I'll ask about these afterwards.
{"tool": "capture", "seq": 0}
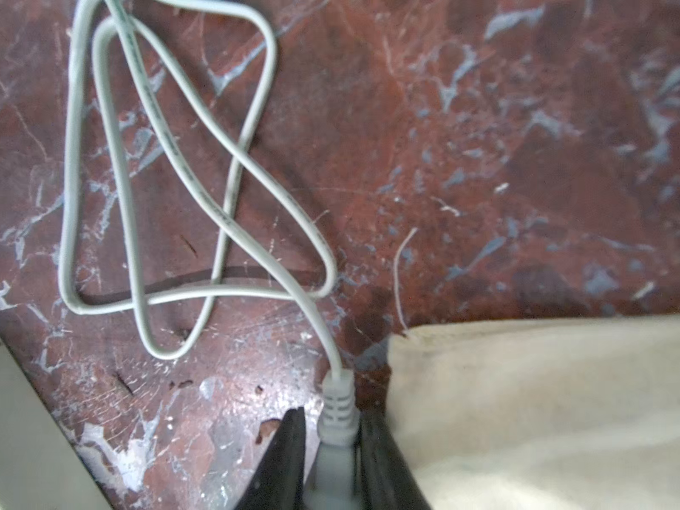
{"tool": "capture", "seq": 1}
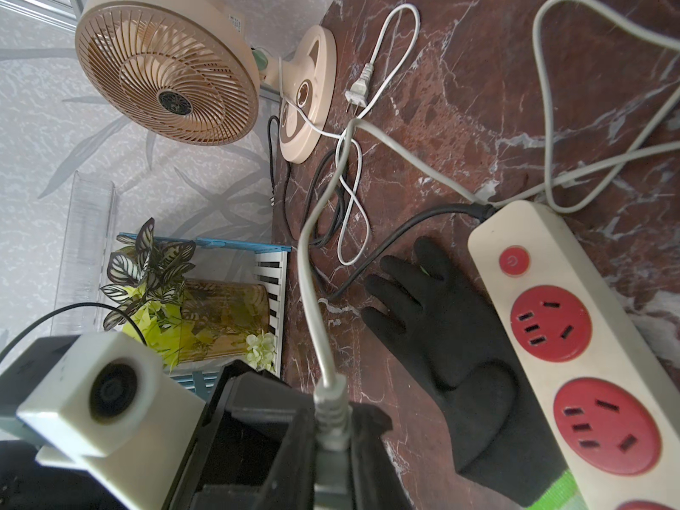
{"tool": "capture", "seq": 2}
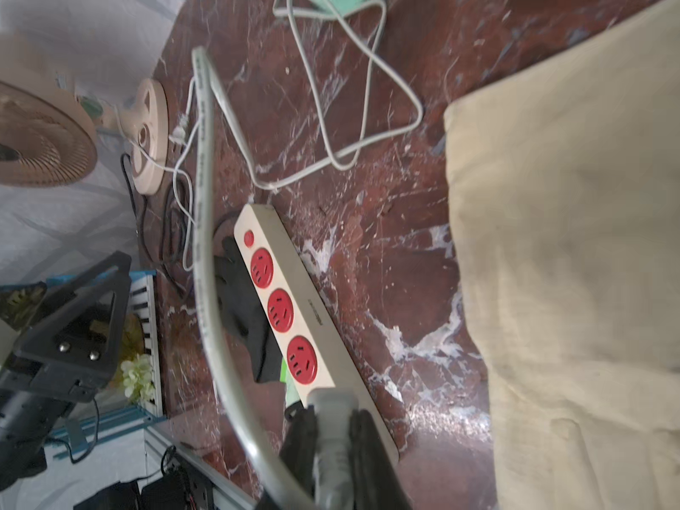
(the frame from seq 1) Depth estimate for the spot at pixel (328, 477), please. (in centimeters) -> Around 7.6 centimetres.
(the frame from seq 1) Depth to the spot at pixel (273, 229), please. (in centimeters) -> Around 67.8 centimetres.
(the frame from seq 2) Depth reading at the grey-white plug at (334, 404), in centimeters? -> Around 9.7 centimetres.
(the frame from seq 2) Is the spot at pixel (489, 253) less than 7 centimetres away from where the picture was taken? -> Nope.
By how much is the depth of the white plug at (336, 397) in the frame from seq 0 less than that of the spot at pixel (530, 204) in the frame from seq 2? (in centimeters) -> 6.4 centimetres.
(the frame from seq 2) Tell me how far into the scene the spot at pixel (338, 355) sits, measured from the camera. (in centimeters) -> Around 23.2 centimetres.
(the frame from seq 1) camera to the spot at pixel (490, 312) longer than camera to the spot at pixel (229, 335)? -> Nope.
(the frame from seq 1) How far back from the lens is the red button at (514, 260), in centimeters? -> Around 17.1 centimetres.
